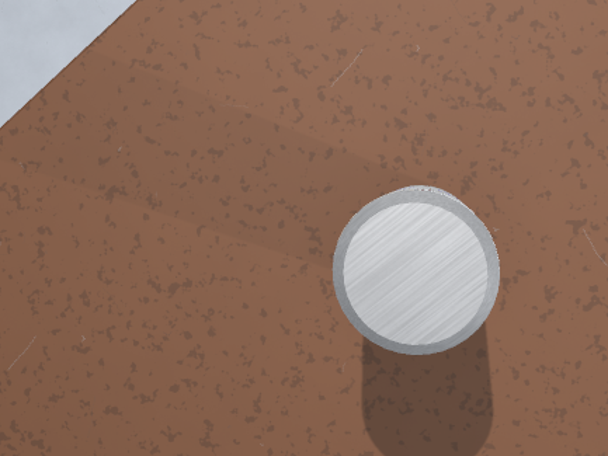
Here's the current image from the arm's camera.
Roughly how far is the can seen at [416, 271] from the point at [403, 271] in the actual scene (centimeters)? Roughly 0.4 cm.
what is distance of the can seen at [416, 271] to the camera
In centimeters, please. I'd estimate 26.1 cm.
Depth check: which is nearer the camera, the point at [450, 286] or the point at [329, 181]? It's the point at [450, 286].
